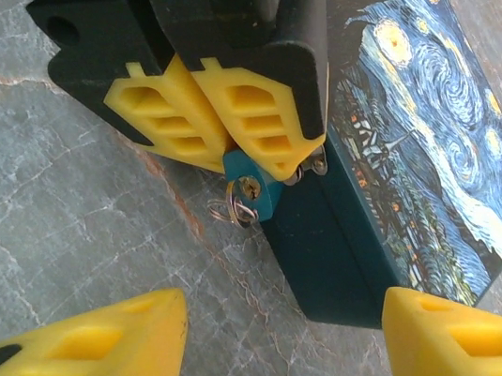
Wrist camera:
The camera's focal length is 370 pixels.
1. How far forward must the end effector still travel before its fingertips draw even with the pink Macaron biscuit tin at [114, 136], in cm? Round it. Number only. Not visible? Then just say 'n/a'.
n/a
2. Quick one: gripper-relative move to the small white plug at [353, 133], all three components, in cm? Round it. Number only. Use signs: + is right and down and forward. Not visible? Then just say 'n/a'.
n/a
